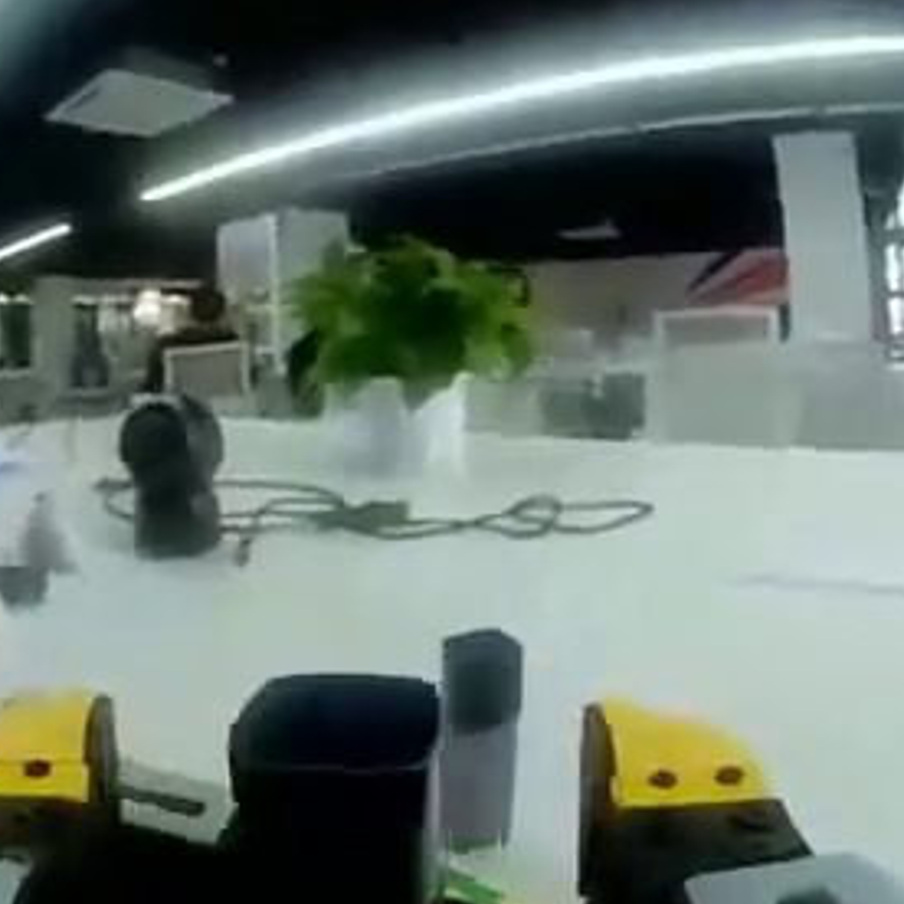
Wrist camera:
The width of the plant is 0.274 m.
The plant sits 0.855 m from the camera.
